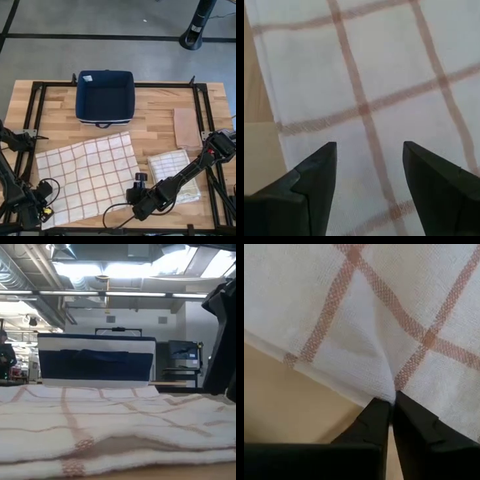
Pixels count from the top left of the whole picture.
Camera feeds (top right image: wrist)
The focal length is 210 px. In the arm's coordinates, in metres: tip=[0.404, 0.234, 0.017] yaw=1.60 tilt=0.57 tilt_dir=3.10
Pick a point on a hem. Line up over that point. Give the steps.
Hem: at (270, 98)
Spot straight below the gripper: (368, 156)
Offset right in the picture ≈ -0.059 m
Offset up in the picture ≈ 0.034 m
Picture right, in the arm's axes = (cos(yaw), sin(yaw)) = (cos(1.60), sin(1.60)) = (-0.029, 1.000)
Picture up, in the arm's axes = (-sin(yaw), cos(yaw)) = (-1.000, -0.029)
Move = offset right × picture right + offset up × picture up = -0.059 × (-0.029, 1.000) + 0.034 × (-1.000, -0.029) = (-0.032, -0.060) m
Target = tip + move = (0.404, 0.234) + (-0.032, -0.060) = (0.372, 0.174) m
Distance to move = √((-0.032)² + (-0.060)²) = 0.068 m
Lined up before moving (within 0.02 m)? 0.068 ≥ 0.02, so no
